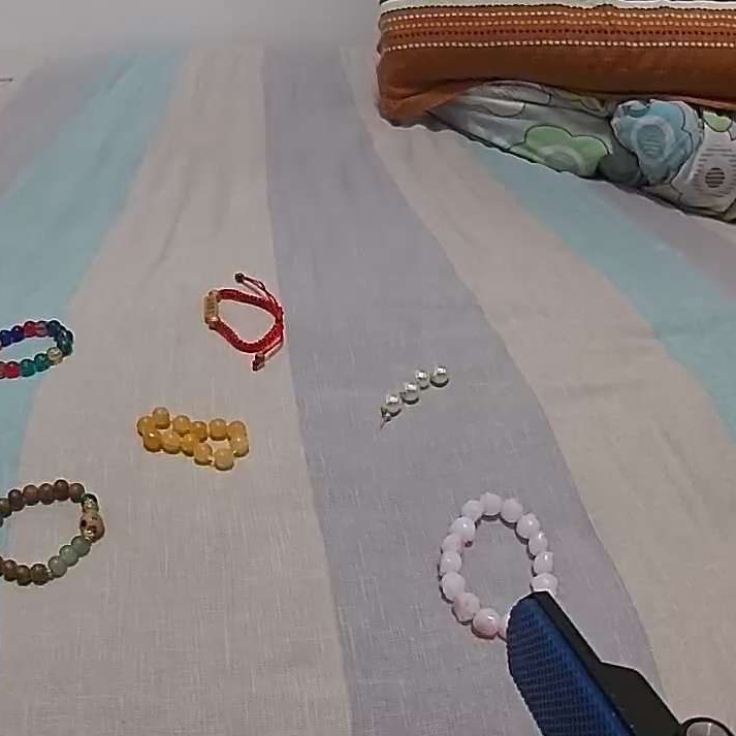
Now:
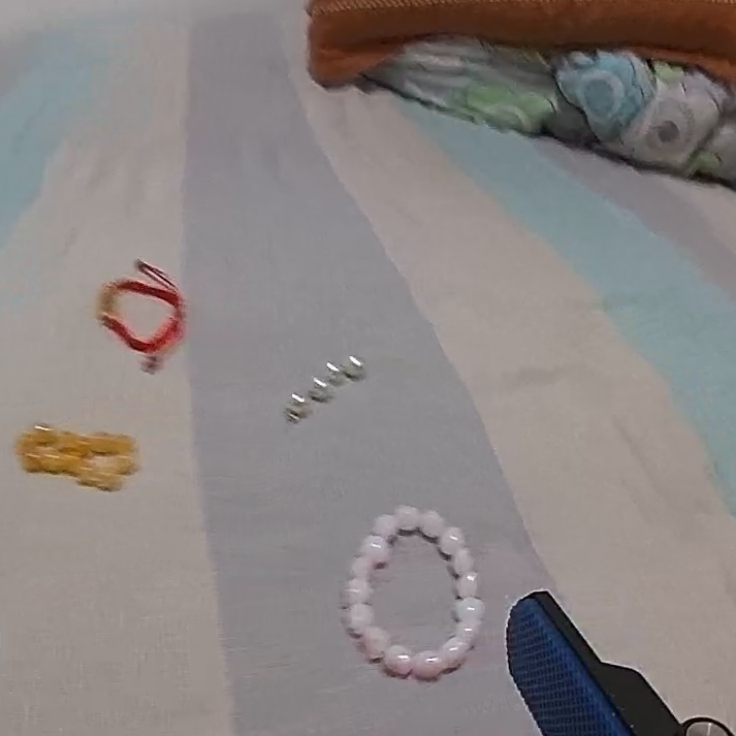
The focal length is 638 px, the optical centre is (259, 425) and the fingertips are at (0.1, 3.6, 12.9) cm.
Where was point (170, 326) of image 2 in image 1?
[271, 331]
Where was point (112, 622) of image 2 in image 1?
[230, 582]
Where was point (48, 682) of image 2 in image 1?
[166, 633]
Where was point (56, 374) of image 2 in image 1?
[166, 366]
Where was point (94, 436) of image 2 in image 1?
[208, 421]
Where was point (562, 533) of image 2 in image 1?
[619, 523]
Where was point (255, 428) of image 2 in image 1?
[353, 422]
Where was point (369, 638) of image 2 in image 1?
[461, 603]
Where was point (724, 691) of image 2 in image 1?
out of view
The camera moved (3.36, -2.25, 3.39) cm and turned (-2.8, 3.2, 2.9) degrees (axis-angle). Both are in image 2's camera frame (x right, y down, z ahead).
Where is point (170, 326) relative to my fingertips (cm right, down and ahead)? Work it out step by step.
Match in image 1: (271, 331)
Lens distortion: small
With the camera's turn undone = (271, 331) rotated by (2.8, -3.2, -2.9) degrees = (230, 299)
Disparity in x = 230 - 170 = 60 px
Pixels from centre = 230 - 259 = -29 px
Depth = (focal length * move right - pixels from centre * move ahead) / disparity = (638 * 3.36 - (-29) * 3.39) / 60 = (2143.68 - (-98.31)) / 60 = 2241.99 / 60 = 37.4 cm
Right of the camera = (x - centre x) * depth / focal length = (170 - 259) * 37.4 / 638 = -5.2 cm
Down from the camera = (y - centre y) * depth / focal length = (326 - 425) * 37.4 / 638 = -5.8 cm
From the fingertips = (right, down, depth) - fingertips = (-5.2, -5.8, 37.4) - (0.1, 3.6, 12.9) = (-5.3, -9.4, 24.5) cm
Would the fingertips close on that exact spot? no
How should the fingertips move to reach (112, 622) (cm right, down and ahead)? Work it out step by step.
Match in image 1: (230, 582)
Lens distortion: too large to triangulate
Estimated depth ≈ 24.0 cm
Right of the camera ≈ -5.9 cm
Down from the camera ≈ 7.9 cm
From the fingertips = (right, down, depth) - fingertips = (-5.9, 7.9, 24.0) - (0.1, 3.6, 12.9) = (-6.0, 4.3, 11.1) cm
Would the fingertips close on that exact spot? no
